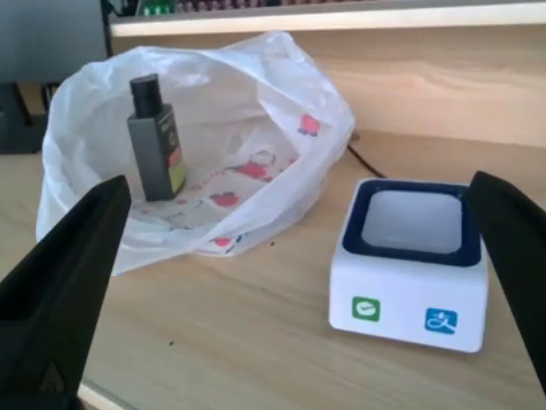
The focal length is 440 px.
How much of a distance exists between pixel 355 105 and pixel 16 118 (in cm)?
67.4

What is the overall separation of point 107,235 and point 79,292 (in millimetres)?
19

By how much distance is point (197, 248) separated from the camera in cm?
40.7

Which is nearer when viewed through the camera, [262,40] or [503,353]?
[503,353]

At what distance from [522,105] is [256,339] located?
45.3 cm

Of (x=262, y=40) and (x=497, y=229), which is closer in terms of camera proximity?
(x=497, y=229)

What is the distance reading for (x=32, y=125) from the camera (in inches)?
34.59

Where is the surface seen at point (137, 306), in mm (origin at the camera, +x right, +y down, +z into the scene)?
(-115, 85, 371)

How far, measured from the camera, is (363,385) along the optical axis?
28.4cm

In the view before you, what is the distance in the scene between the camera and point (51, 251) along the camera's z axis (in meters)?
0.09

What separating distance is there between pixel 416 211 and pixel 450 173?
0.721ft

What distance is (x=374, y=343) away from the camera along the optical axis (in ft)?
1.02

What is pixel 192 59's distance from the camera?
525 mm

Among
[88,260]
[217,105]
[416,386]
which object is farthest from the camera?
[217,105]

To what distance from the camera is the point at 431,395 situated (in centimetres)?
27.2

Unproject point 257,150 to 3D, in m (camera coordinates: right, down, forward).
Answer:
(-0.022, -0.077, 0.631)

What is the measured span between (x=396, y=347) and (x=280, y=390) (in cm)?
8.7

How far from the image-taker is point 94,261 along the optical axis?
0.320ft

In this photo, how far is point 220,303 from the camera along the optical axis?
1.192 ft

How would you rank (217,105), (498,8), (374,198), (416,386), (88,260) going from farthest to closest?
(217,105), (498,8), (374,198), (416,386), (88,260)

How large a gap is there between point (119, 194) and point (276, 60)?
0.40 metres

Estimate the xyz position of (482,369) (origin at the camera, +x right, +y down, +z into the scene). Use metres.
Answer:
(0.135, 0.106, 0.285)

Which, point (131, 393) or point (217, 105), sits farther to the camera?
point (217, 105)
